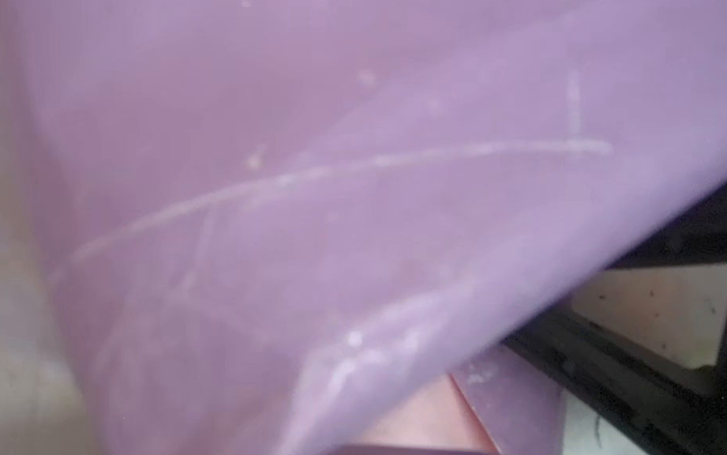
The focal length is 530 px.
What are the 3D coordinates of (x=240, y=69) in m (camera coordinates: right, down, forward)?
(-0.012, -0.014, 0.049)

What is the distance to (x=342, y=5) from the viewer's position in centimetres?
5.3

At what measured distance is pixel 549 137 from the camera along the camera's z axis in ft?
0.18

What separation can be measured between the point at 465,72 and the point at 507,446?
0.365 feet

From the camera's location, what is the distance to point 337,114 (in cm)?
5.1

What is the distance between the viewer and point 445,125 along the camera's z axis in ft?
0.18

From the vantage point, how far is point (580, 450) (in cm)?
15.2

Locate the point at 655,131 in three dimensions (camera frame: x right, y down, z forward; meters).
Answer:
(0.029, -0.010, 0.061)

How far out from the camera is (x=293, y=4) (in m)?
0.05

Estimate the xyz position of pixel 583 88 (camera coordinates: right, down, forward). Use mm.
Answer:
(22, -14, 59)

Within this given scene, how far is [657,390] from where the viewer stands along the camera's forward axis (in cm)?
13.2

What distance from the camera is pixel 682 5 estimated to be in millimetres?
66

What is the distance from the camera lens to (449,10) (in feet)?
0.18

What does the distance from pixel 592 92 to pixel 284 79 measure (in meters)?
0.03

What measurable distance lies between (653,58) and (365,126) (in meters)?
0.03
